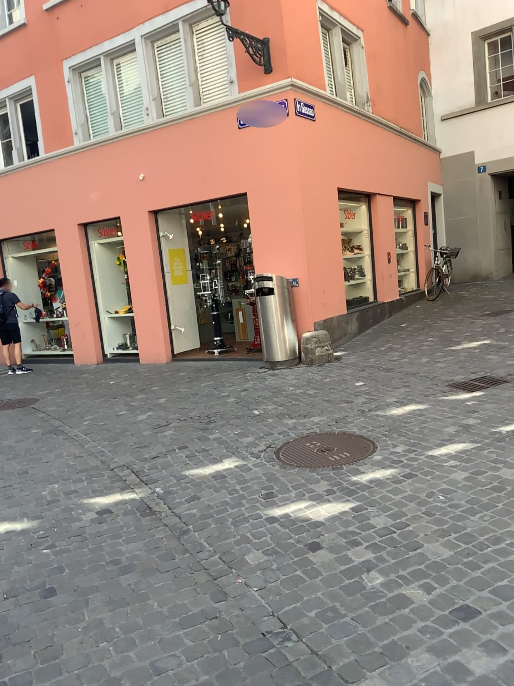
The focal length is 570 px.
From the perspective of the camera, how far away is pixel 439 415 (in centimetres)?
457

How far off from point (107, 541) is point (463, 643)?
1.91m

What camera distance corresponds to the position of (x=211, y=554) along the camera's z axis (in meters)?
2.86

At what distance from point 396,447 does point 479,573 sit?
1.67 metres

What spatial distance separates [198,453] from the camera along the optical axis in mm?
4551

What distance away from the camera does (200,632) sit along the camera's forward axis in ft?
7.32

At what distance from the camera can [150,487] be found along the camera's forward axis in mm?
3898

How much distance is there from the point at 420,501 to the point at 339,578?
84cm

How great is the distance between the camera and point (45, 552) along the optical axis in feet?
10.0

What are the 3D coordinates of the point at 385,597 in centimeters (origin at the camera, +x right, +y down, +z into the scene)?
(52, 104, 231)

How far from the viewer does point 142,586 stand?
2609 mm

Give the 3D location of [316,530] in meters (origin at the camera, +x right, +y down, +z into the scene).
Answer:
(0.30, 0.99, 2.98)

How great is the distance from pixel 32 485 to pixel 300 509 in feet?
6.89

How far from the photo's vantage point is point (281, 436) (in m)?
4.71

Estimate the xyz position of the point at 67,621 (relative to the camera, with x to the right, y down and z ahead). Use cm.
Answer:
(-80, 117, 238)

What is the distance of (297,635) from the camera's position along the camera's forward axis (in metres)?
2.16
